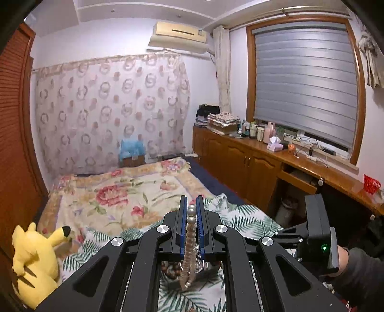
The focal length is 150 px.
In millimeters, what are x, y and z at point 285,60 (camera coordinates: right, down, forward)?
(1112, -1225, 1167)

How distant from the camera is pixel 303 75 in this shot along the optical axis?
1.047m

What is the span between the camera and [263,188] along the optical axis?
1356 mm

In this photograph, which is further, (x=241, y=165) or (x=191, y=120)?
(x=191, y=120)

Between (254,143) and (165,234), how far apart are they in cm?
162.2

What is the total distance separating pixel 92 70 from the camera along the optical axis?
130.2 cm

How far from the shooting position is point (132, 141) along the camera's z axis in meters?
1.945

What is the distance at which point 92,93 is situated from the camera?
1.431 m

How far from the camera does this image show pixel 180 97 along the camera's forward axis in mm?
2037

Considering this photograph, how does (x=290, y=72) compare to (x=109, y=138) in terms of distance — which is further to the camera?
(x=109, y=138)

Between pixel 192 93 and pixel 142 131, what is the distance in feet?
3.145

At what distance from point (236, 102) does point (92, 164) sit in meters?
2.252

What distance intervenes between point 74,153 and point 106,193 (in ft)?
3.734

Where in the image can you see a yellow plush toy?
[36,259]

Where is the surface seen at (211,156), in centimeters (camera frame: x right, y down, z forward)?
(27.8, -10.1, 206.0)

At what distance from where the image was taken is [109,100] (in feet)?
5.222

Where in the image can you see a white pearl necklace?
[191, 230]

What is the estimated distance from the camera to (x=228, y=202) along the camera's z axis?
965mm
